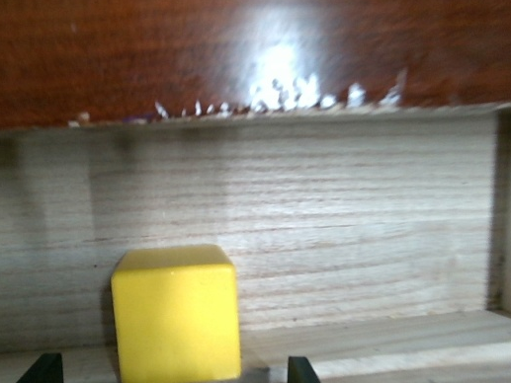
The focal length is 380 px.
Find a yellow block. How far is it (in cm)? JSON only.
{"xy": [176, 313], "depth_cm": 15.4}
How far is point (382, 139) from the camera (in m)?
0.202
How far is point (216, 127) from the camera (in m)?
0.192
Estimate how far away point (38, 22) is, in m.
0.102
